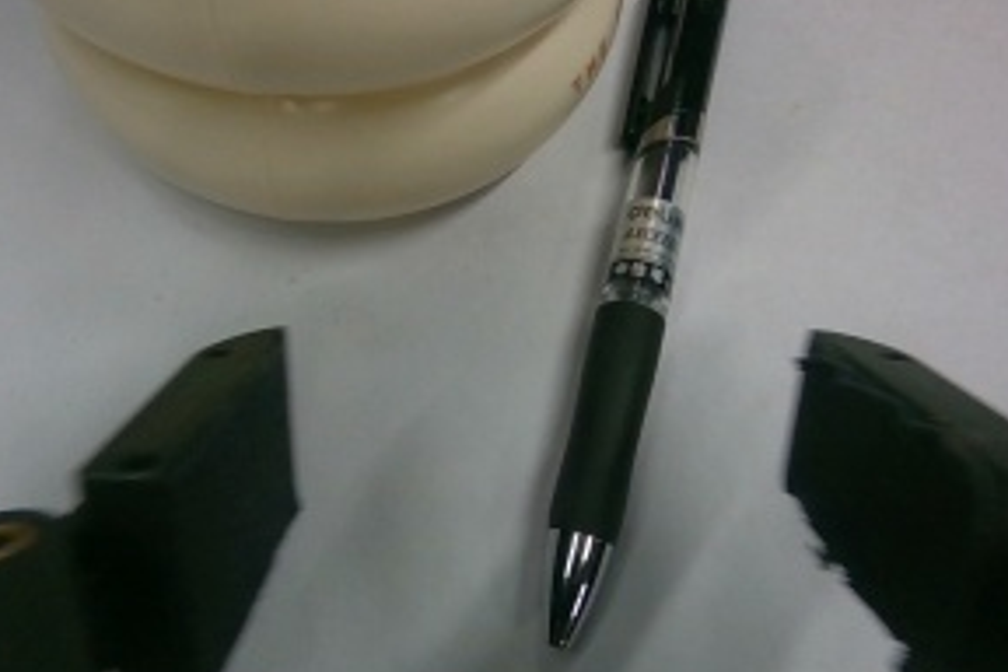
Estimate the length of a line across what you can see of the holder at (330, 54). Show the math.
Real span ~ 8.4 cm
Edges: (71, 78), (593, 78)
Span in the image = 593 - 71 = 522 px
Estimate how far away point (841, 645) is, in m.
0.117
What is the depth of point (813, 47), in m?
0.160
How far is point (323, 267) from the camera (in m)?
0.136
